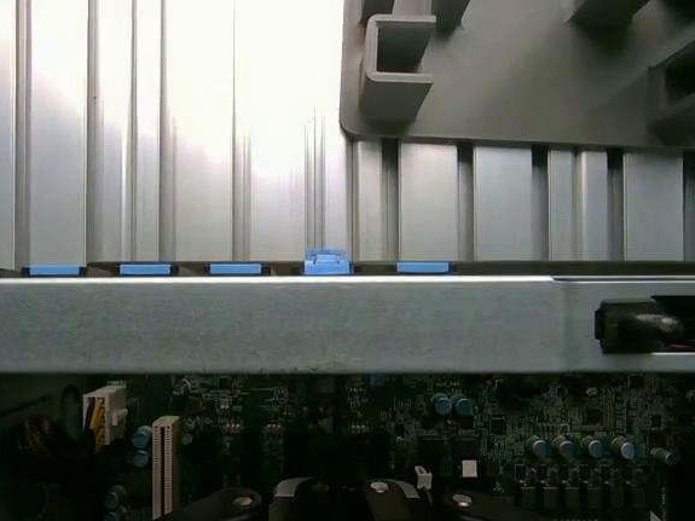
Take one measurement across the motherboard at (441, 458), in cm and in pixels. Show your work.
Actual size ≈ 27.3 cm
Edges: (113, 447), (676, 467)
Size in the image = √((676 − 113)² + (467 − 447)²) = 563 px
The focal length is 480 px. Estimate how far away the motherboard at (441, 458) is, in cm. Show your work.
Depth = focal length × actual size ÷ size in the image = 480 × 27.3 ÷ 563 = 23.3 cm
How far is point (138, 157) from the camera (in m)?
0.250
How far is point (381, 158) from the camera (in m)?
0.251
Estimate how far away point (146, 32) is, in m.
0.251
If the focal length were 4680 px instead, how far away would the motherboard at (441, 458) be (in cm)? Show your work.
Depth = focal length × actual size ÷ size in the image = 4680 × 27.3 ÷ 563 = 226.9 cm
